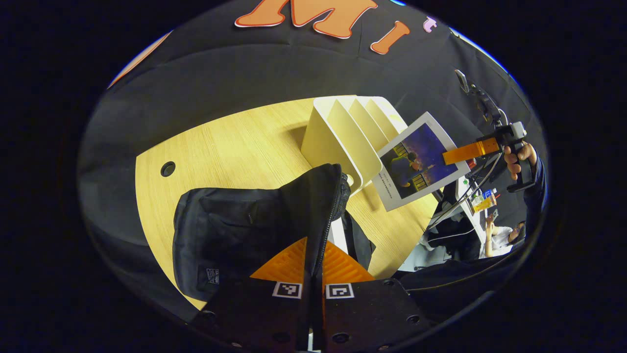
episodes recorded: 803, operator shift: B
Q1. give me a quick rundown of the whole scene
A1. Fisheye view of a light wood-look table with a black fabric bag and a cream divided holder on it, with dark drapes behind. The gripper with orange fingers is at the bottom, by the bag. On the right, a hand holds another device with orange fingers next to a printed sheet or booklet.

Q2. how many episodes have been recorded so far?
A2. 803 episodes

Q3. Can you tell how far the black fabric schoolbag at (234, 230) is from the camera? Roughly is fine.
A3. ~294 mm

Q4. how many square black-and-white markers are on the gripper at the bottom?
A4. There are two markers, one on each side of the gripper.

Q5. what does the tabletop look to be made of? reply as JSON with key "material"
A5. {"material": "wood or wood-effect laminate"}

